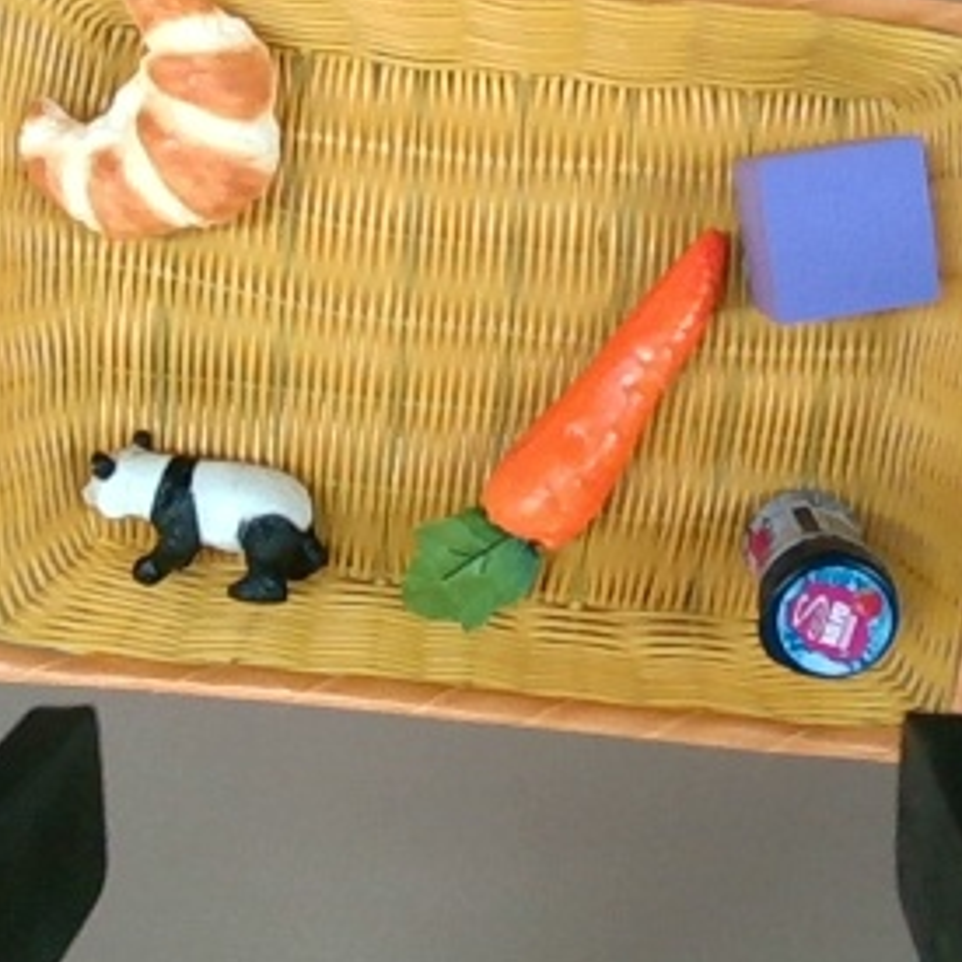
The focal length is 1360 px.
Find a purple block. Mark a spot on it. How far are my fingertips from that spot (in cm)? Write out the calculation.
Where the fingertips would meet: at (499, 793), depth ≈ 16.4 cm
Purple block: at (841, 239), depth ≈ 48.5 cm
Ahead = object depth − fingertip depth = 48.5 − 16.4 = 32.1 cm
Right of the fingertips ≈ 10.2 cm
Down from the fingertips ≈ -7.7 cm
Total distance = √(ahead² + right² + down²) = √(32.1² + 10.2² + (-7.7)²) = 34.6 cm
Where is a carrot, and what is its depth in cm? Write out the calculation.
Pixel: (561, 467)
Edge pixels: (508, 535), (722, 289)
Span in the image = √((722 − 508)² + (535 − 289)²) = 326 px
Actual span ≈ 12.6 cm
Distance from the camera = focal length × actual span ÷ span in the image = 1360 × 12.6 ÷ 326 = 52.6 cm
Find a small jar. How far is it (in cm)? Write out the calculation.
Pixel: (827, 589)
Edge pixels: (760, 593), (887, 572)
Span in the image = √((887 − 760)² + (593 − 572)²) = 129 px
Actual span ≈ 4.5 cm
Distance from the camera = focal length × actual span ÷ span in the image = 1360 × 4.5 ÷ 129 = 47.4 cm
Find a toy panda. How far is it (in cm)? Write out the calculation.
Pixel: (229, 508)
Edge pixels: (86, 491), (324, 560)
Span in the image = √((324 − 86)² + (560 − 491)²) = 248 px
Actual span ≈ 9.7 cm
Distance from the camera = focal length × actual span ÷ span in the image = 1360 × 9.7 ÷ 248 = 53.2 cm
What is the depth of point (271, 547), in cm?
52.4
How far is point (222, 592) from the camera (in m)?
0.54
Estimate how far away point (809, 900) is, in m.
0.58
